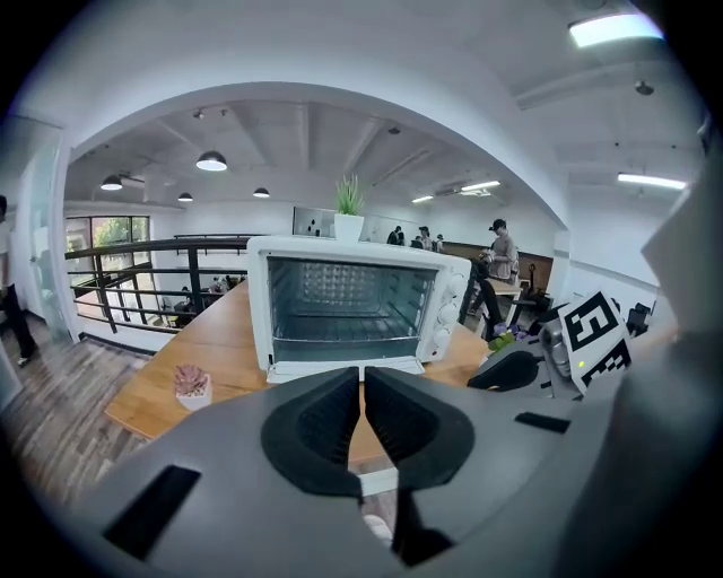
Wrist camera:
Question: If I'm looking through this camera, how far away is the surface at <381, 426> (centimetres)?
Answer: Approximately 8.3 cm.

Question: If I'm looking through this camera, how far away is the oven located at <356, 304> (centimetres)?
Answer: Approximately 57.0 cm.

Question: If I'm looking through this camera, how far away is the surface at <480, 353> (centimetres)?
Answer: Approximately 45.1 cm.

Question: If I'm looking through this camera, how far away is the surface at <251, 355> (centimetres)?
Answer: Approximately 34.9 cm.

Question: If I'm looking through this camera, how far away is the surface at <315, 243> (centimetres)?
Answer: Approximately 24.7 cm.

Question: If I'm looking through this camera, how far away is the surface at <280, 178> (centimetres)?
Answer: Approximately 463.0 cm.

